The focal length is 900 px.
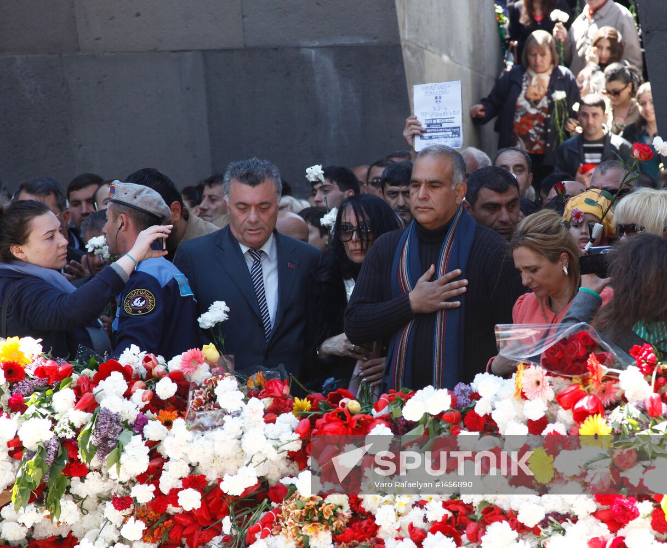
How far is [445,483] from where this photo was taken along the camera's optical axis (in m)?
2.83

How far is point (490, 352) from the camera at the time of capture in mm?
3861

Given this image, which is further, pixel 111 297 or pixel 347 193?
pixel 347 193

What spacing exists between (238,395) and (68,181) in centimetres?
523

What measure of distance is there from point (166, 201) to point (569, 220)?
2100 mm

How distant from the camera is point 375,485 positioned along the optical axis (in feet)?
9.52

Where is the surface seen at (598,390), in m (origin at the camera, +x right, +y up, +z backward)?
(0.80, -0.35, -2.70)

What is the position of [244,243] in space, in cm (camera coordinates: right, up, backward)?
(-45, 16, -450)

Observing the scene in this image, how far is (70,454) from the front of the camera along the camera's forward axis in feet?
10.7

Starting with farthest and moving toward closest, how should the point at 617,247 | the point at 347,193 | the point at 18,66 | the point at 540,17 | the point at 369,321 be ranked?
the point at 540,17
the point at 18,66
the point at 347,193
the point at 369,321
the point at 617,247

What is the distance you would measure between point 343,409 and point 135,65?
5513mm

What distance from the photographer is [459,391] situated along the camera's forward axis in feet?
9.94

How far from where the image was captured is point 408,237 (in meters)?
4.03

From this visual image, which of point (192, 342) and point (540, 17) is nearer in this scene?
point (192, 342)

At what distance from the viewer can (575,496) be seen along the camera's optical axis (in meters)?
2.64

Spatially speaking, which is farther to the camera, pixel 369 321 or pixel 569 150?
pixel 569 150

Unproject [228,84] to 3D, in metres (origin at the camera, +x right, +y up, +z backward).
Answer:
(-0.92, 1.66, -7.86)

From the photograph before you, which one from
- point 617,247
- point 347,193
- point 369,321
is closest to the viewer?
point 617,247

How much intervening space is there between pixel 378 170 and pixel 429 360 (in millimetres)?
2873

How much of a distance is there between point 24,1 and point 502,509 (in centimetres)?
665

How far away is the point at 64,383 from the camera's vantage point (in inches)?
134

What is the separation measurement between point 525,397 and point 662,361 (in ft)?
1.40

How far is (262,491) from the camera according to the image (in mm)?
3094
